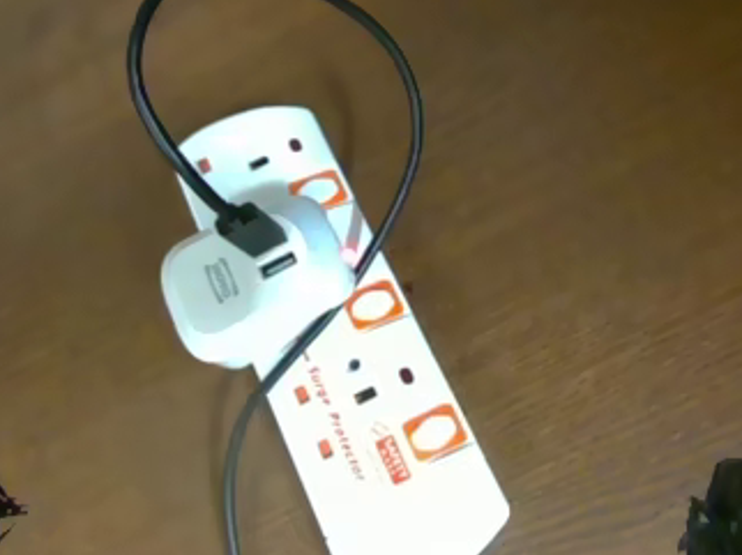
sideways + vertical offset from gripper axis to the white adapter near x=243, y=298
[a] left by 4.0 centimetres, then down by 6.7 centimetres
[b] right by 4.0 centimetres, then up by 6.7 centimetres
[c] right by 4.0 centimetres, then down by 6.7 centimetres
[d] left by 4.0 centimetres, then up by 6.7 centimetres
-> a
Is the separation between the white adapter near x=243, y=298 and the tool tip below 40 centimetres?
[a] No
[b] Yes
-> b
